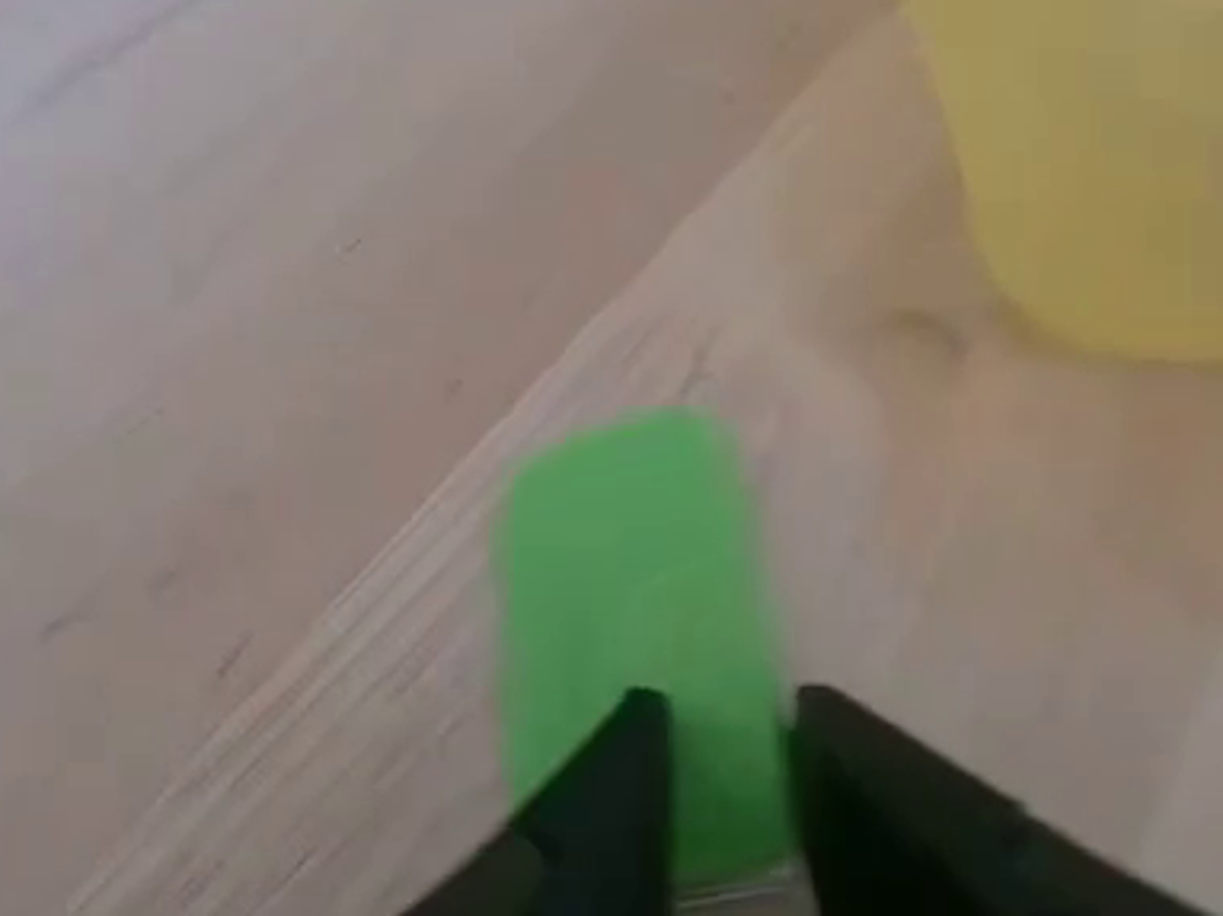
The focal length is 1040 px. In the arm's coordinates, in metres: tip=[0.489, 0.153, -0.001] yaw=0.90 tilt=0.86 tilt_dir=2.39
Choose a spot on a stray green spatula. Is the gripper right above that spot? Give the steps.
Stray green spatula: pixel (627, 537)
Spot straight below the gripper: (721, 725)
Error right in the image ≈ -0.011 m
Error up in the image ≈ 0.018 m
Image right, in the arm's axes = (cos(yaw), sin(yaw)) = (cos(0.90), sin(0.90)) = (0.622, 0.783)
Image up, in the arm's axes = (-sin(yaw), cos(yaw)) = (-0.783, 0.622)
Move = error right · image right + error up · image up = -0.011 · (0.622, 0.783) + 0.018 · (-0.783, 0.622) = (-0.021, 0.003) m
Target = tip + move = (0.489, 0.153) + (-0.021, 0.003) = (0.468, 0.156) m
Distance to move = √((-0.021)² + 0.003²) = 0.021 m
Lined up (within 0.02 m)? 0.021 ≥ 0.02, so no
